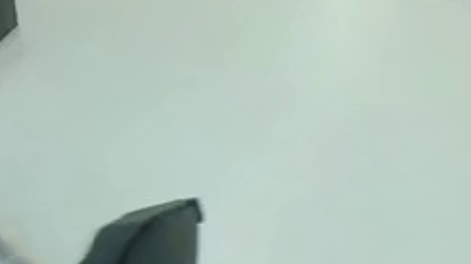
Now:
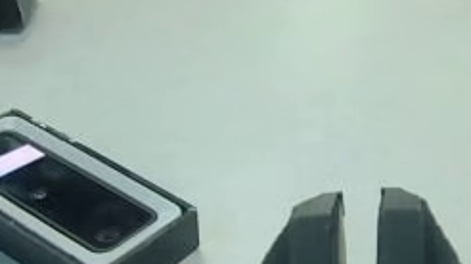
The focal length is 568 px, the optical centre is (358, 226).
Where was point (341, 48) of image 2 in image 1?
[343, 136]
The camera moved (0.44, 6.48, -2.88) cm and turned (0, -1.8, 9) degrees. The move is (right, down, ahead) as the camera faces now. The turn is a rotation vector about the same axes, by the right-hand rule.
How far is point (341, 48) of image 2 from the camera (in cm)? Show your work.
In image 1: (343, 136)
Lens distortion: small
Without the rotation = (343, 136) rotated by (0, 1.8, -9) degrees = (347, 138)
Disparity in y = 138 - 48 = 90 px
Pixels from centre = 138 - 226 = -88 px
Depth = (focal length × move down - pixels from centre × move ahead) / disparity = (568 × 6.48 - (-88) × (-2.88)) / 90 = (3680.64 - 253.44) / 90 = 3427.2 / 90 = 38.1 cm
